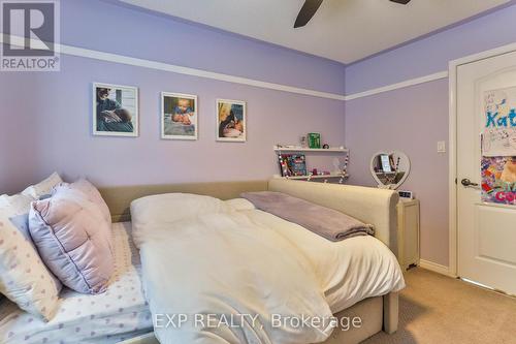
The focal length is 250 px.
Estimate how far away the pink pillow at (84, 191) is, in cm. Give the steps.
Opposite edges: (55, 188), (111, 217)
True size ≈ 41.8 cm
Size in pixels = √((111 − 55)² + (217 − 188)²) = 63 px
Distance from the camera = focal length × true size ÷ size in pixels = 250 × 41.8 ÷ 63 = 165.9 cm
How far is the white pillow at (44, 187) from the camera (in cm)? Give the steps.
Opposite edges: (22, 194), (59, 173)
True size ≈ 25.6 cm
Size in pixels = √((59 − 22)² + (194 − 173)²) = 43 px
Distance from the camera = focal length × true size ÷ size in pixels = 250 × 25.6 ÷ 43 = 148.8 cm
